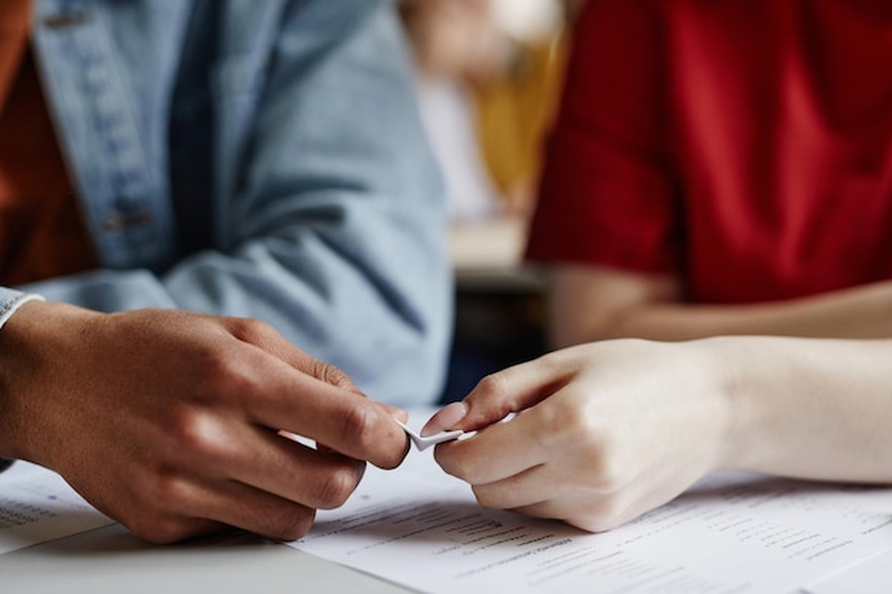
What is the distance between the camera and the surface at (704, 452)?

708 mm

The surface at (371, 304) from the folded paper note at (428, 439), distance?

265 mm

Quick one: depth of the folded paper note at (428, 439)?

656 mm

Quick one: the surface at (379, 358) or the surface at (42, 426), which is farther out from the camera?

The surface at (379, 358)

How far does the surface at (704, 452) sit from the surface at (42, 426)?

318 mm

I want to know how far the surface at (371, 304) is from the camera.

911 mm

